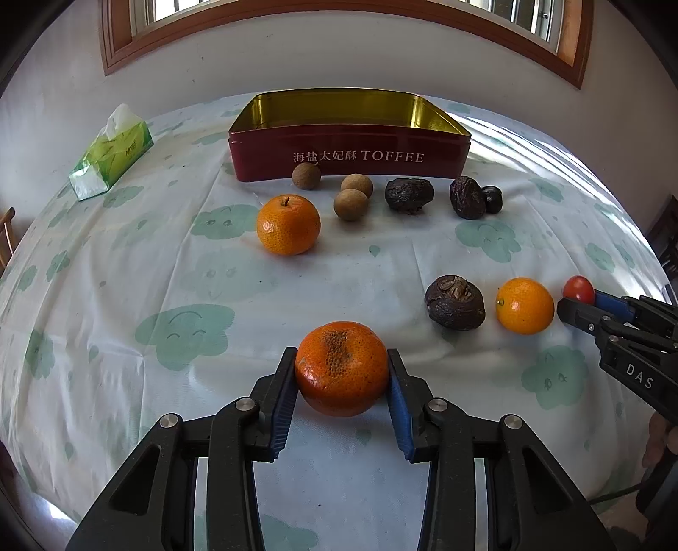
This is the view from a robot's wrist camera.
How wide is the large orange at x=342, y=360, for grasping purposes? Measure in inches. 1.4 in
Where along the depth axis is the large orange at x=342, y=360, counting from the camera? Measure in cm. 9.7 cm
